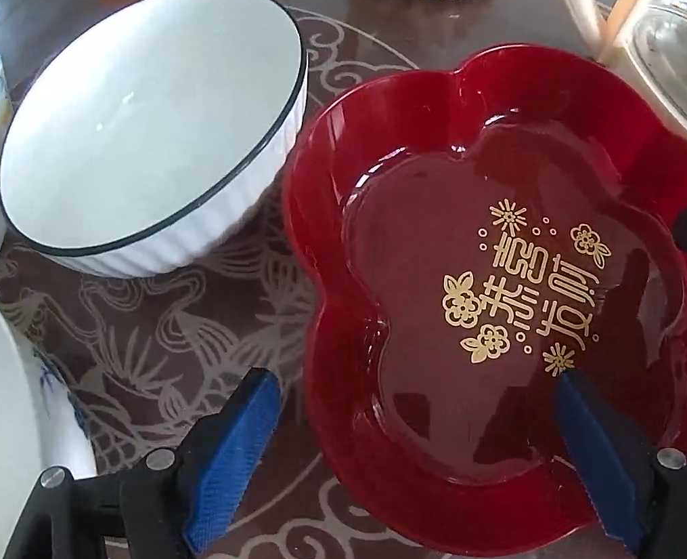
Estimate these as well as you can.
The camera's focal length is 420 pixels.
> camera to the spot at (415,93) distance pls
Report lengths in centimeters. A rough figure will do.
13
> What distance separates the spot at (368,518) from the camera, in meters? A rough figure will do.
0.12
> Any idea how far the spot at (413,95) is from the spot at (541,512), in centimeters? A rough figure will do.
14
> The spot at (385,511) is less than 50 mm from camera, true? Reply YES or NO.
NO
